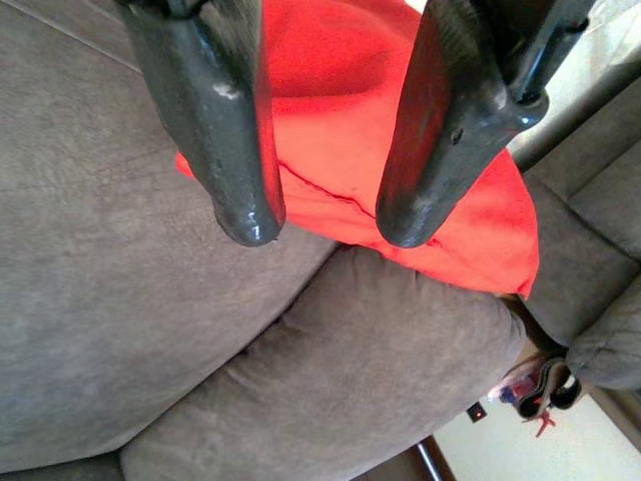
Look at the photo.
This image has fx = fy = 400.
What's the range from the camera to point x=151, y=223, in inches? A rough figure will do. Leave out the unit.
11
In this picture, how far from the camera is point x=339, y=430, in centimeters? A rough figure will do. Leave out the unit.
43
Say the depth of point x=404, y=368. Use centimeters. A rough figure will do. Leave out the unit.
39
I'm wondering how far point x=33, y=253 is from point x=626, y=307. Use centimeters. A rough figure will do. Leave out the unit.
99
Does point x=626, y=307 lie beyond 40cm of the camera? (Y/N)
Y.
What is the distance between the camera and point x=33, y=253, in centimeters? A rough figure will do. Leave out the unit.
25
